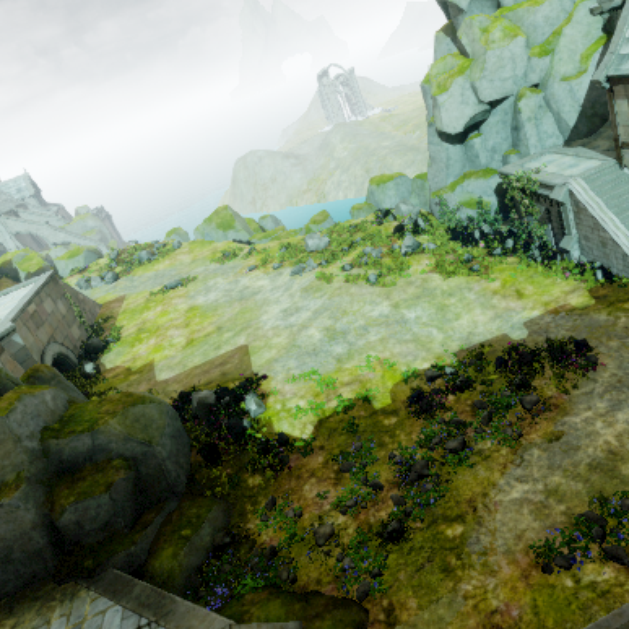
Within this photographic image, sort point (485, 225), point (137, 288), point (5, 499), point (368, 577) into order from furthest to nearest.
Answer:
point (137, 288)
point (485, 225)
point (5, 499)
point (368, 577)

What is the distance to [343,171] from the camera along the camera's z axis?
71.2 meters

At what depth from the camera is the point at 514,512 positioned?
14.1 metres

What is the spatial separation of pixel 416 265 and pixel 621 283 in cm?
949

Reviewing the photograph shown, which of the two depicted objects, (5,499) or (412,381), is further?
(412,381)

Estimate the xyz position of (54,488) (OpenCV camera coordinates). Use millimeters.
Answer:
(-8025, 5293, 17371)

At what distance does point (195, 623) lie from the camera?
13818 mm

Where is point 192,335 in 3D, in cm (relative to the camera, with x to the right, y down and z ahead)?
(-655, 99, 2913)

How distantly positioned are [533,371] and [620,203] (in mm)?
8826

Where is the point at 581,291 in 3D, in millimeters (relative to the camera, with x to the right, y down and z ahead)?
(11178, -1013, 21087)

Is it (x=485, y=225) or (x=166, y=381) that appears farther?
(x=485, y=225)

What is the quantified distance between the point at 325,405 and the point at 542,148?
1823 centimetres

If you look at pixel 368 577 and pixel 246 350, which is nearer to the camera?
pixel 368 577

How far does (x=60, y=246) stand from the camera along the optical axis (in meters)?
70.0

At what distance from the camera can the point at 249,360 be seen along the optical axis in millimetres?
24233

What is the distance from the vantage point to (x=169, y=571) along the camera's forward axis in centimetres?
1638

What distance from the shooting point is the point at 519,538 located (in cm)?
1341

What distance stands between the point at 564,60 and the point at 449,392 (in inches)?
728

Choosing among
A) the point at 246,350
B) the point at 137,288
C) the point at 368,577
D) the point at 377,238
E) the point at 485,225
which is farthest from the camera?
the point at 137,288

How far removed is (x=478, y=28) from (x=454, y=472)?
22.8 m

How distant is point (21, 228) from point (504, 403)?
7037 centimetres

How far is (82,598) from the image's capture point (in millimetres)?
16080

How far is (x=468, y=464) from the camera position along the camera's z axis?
51.8 feet
